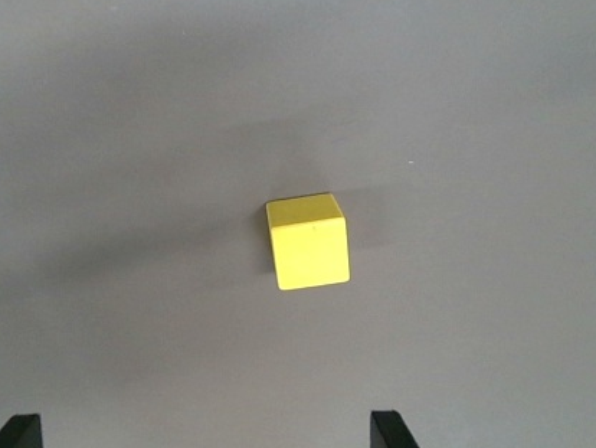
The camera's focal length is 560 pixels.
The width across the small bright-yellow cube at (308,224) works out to 2 in.
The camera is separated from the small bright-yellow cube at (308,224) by 15 in.
